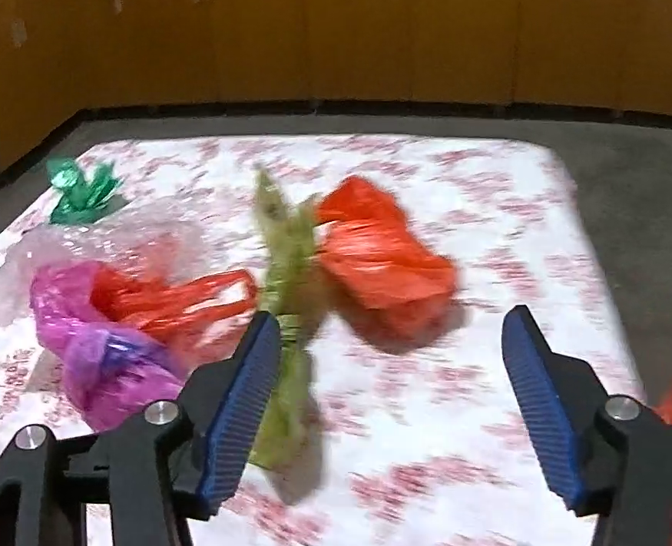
the point at <424, 420> camera depth ... 24.3 centimeters
excess range of the point at <218, 84> relative to the point at <632, 218> ... 59.7 centimeters
which farther the point at <4, 97> vs the point at <382, 375> ... the point at <4, 97>
camera range to the point at <544, 436> ... 8.4 centimeters
the point at <11, 383> depth ... 27.2 centimeters
d(the point at <382, 375>, the point at <4, 97>) ... 191.0 centimeters
